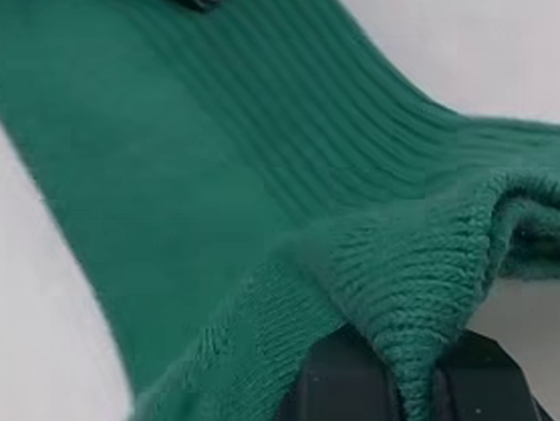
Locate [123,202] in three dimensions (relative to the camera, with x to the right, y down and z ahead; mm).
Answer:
(-34, -2, 177)

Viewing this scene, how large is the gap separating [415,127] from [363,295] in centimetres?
9.5

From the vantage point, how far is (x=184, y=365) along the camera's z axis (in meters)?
0.13

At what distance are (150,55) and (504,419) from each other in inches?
5.61

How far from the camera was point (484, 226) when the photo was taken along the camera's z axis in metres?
0.08

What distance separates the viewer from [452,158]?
16.5 centimetres

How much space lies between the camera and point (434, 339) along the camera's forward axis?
76 mm

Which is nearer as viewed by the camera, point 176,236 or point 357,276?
point 357,276

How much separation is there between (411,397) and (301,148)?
0.354ft

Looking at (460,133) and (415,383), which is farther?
(460,133)

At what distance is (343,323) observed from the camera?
0.09 m

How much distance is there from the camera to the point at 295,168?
0.17 m

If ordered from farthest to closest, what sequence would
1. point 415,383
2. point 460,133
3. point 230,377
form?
point 460,133 > point 230,377 > point 415,383

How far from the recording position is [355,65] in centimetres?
18.3

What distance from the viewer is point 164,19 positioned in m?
0.19

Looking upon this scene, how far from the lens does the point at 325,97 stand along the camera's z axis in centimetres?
18.0

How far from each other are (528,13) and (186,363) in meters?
0.13

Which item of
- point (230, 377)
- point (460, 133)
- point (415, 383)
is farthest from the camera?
point (460, 133)

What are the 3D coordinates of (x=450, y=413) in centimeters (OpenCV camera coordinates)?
(1.5, 1.8, 6.8)

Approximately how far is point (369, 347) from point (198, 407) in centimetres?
4.8

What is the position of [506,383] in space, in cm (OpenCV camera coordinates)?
(2.1, 1.6, 7.1)

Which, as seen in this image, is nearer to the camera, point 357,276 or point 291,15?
point 357,276

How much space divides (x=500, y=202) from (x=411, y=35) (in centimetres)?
12.2
